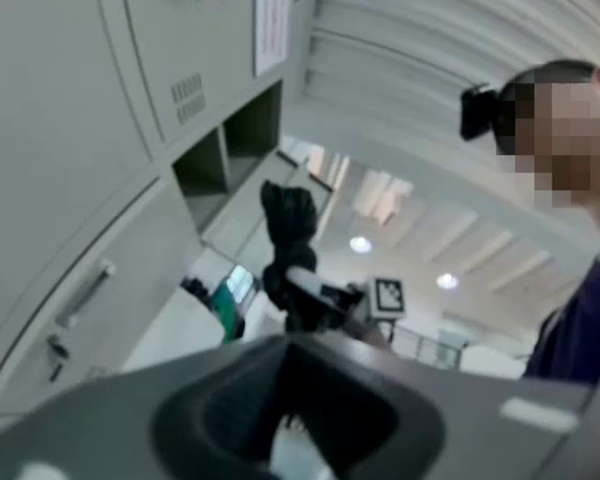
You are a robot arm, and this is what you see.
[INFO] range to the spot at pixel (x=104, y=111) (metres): 0.2
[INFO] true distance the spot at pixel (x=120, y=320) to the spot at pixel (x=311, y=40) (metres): 1.8
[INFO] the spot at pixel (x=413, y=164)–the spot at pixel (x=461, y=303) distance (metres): 5.8
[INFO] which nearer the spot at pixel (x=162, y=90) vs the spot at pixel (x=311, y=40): spot at pixel (x=162, y=90)
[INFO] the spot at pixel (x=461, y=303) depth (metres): 5.6
